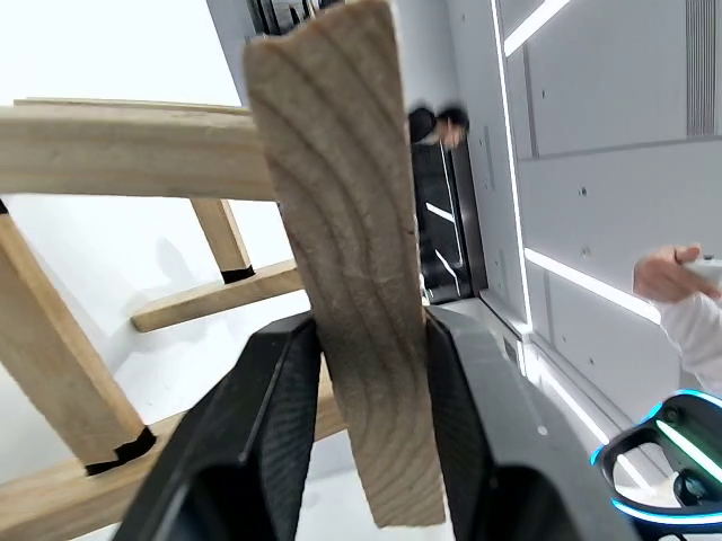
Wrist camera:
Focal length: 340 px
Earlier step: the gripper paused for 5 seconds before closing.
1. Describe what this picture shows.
A black gripper has a piece of wood between its jaws, with a wooden frame on the left and a hand and a glowing ring-shaped device on the right, in a room with light grey walls and strip lights.
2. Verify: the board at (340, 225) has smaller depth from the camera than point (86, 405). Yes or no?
yes
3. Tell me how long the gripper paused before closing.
The gripper paused for 5 seconds before closing.
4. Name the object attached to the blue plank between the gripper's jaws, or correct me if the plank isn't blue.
The plank between the jaws isn't blue; it is a natural light brown wood colour.
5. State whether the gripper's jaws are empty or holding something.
Holding something
